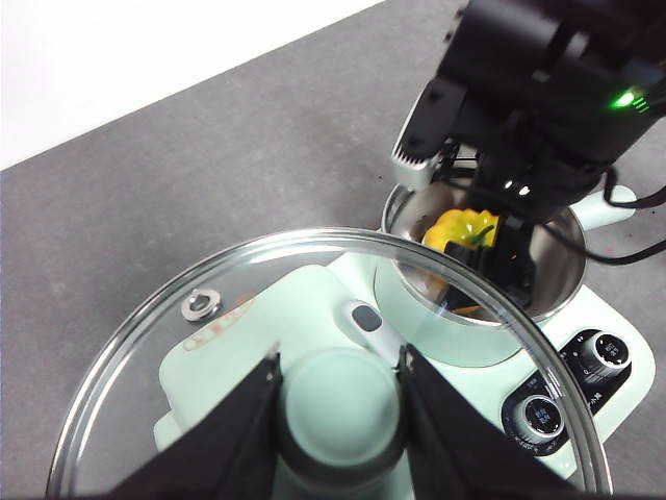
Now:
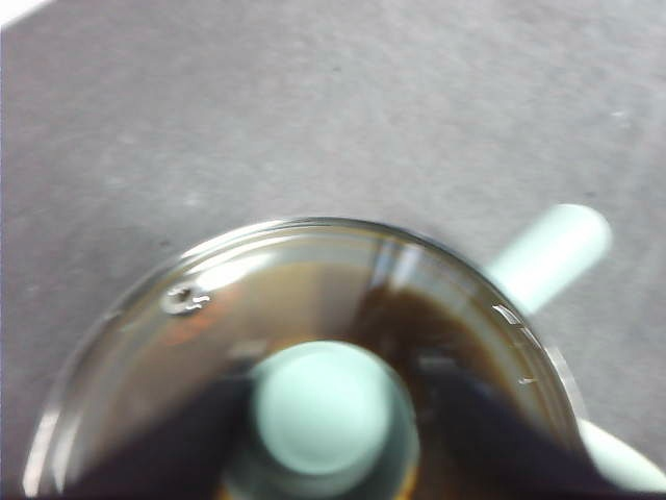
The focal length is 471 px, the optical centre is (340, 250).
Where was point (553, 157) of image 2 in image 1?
[633, 185]
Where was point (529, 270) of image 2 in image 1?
[590, 207]
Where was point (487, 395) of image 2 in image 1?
on the gripper
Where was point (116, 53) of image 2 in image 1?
[363, 68]
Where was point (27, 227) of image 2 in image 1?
[309, 153]
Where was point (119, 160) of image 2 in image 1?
[360, 129]
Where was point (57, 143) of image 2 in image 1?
[327, 112]
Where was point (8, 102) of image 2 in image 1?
[300, 84]
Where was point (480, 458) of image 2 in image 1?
on the gripper
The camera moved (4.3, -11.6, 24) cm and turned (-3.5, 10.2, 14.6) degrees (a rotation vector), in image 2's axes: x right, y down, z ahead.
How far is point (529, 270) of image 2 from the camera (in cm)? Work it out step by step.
In image 1: (590, 207)
Lens distortion: small
With the camera's turn undone = (590, 207) rotated by (3.5, -10.2, -14.6) degrees = (473, 134)
Shift in y = 134 - 270 = -136 px
Pixels from centre = 134 - 250 = -116 px
Depth = (focal length * move down - pixels from centre * move ahead) / shift = (471 * (-11.6) - (-116) * 24) / (-136) = (-5463.6 - (-2784)) / (-136) = -2679.6 / (-136) = 19.7 cm
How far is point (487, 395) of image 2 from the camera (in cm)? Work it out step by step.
In image 1: it moves with the camera, so can't triangulate
Depth ≈ 9.4 cm
